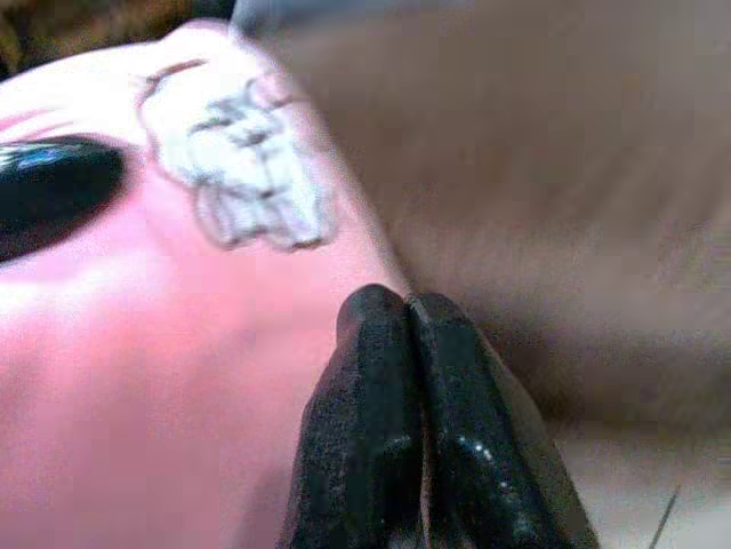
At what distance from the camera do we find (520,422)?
0.063 metres

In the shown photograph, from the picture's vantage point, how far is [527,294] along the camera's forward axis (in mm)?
249

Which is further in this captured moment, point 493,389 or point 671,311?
point 671,311

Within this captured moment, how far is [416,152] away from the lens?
0.976ft

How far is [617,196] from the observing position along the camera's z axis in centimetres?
24.3

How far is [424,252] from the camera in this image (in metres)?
0.268

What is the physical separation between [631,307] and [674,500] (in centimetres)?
40.2

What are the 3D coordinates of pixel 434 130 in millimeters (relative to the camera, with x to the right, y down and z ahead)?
(45, -94, 304)

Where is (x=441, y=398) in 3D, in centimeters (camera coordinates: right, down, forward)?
(1.0, 1.8, 6.5)

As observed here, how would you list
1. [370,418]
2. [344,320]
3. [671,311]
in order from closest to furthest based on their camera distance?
[370,418]
[344,320]
[671,311]

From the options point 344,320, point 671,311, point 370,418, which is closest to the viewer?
point 370,418

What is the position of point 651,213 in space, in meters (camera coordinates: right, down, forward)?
(0.146, -0.031, 0.235)

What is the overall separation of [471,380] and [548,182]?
22.0cm

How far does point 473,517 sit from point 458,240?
0.213 m

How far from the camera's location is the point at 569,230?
0.243 meters

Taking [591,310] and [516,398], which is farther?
[591,310]

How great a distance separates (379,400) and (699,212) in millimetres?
240

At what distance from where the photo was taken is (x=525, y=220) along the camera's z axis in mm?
252

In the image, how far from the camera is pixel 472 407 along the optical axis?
0.205 ft

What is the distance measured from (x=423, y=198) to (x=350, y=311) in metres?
0.201

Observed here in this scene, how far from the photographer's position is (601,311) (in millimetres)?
237

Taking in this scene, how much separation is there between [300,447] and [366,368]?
0.55 inches

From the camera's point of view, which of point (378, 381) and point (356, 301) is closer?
point (378, 381)
